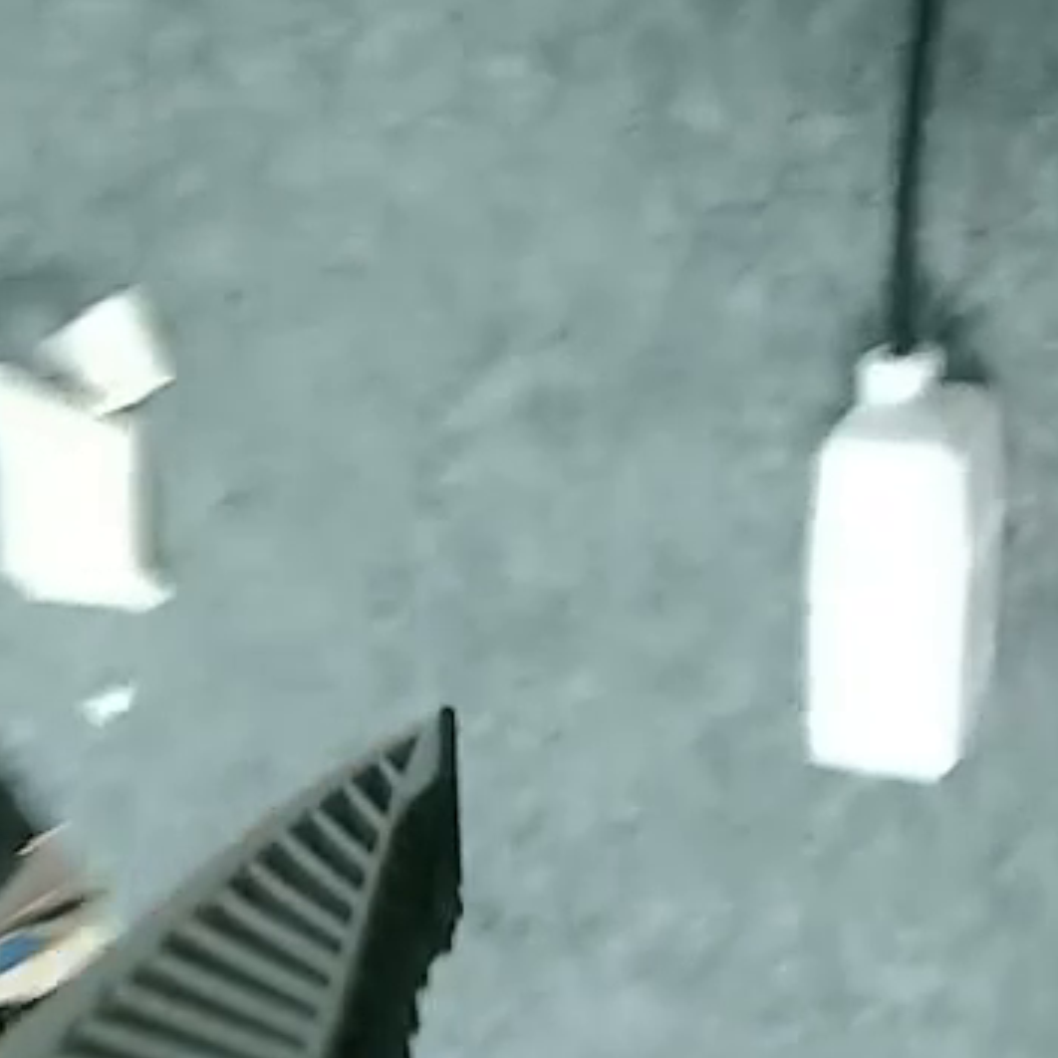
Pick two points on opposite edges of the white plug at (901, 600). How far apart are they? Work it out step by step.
Physical span ≈ 6.0 cm
Edge pixels: (892, 777), (914, 353)
Apparent span = √((914 - 892)² + (777 - 353)²) = 425 px
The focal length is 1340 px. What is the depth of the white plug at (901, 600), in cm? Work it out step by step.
Depth = focal length × physical span / apparent span = 1340 × 6.0 / 425 = 18.9 cm
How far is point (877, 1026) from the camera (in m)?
0.244
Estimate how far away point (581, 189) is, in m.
0.214
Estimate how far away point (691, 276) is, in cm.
21.0
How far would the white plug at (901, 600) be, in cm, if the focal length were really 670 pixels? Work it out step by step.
Depth = focal length × physical span / apparent span = 670 × 6.0 / 425 = 9.5 cm
